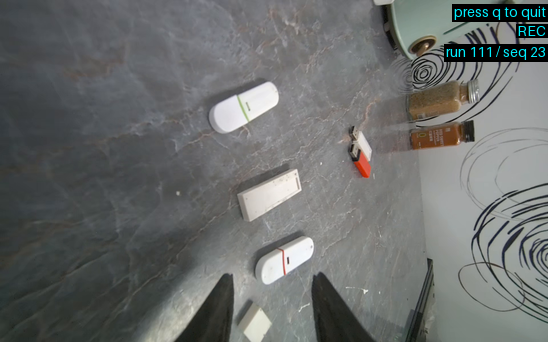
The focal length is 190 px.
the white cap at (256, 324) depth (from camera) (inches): 5
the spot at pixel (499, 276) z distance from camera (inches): 19
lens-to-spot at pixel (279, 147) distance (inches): 6
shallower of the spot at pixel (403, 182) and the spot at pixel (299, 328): spot at pixel (299, 328)
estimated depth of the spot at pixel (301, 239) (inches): 6
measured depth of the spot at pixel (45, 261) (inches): 3
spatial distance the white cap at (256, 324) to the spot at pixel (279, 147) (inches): 5
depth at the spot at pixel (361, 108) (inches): 11
